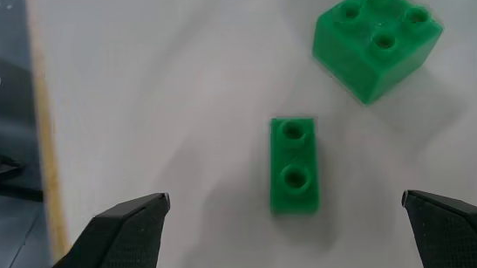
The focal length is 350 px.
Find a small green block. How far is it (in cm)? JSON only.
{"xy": [376, 37], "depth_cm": 11.9}
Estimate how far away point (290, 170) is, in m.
0.111
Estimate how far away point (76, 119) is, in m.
0.135
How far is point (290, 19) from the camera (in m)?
0.152
